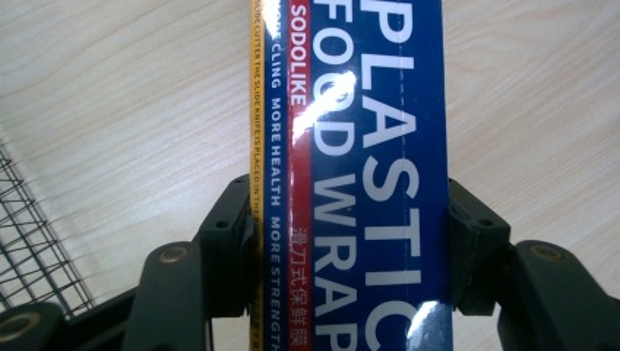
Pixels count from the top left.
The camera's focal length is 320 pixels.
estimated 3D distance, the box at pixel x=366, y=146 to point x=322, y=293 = 3.7 cm
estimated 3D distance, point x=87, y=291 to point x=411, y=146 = 20.3 cm
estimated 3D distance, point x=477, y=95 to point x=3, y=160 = 28.8 cm
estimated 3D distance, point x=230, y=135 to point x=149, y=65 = 6.4 cm
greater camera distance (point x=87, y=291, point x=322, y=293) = Point x=87, y=291
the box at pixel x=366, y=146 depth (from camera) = 7.9 cm
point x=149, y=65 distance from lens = 19.0 cm
